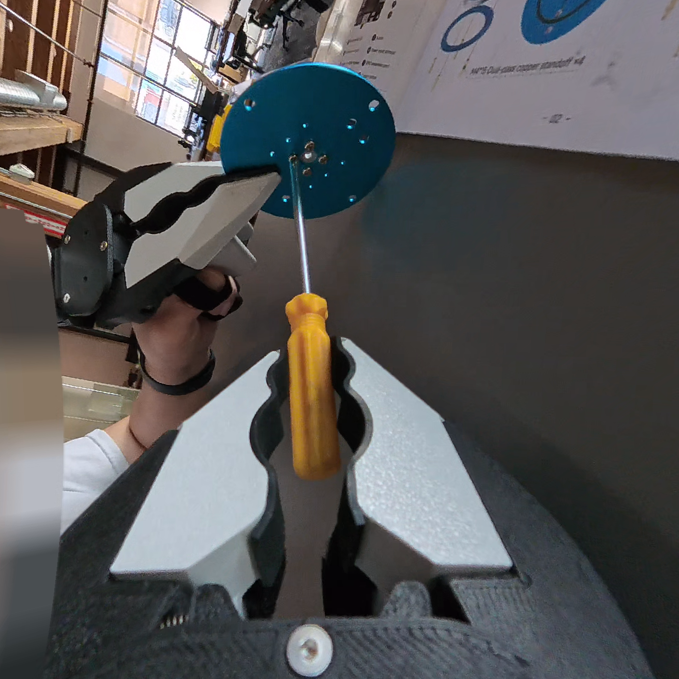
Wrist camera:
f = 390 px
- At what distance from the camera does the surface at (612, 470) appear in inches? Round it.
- 3 inches.
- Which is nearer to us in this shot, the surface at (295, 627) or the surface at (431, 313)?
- The surface at (295, 627).
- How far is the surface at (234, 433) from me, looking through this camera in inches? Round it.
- 3 inches.
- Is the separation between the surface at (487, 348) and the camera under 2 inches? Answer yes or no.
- No.
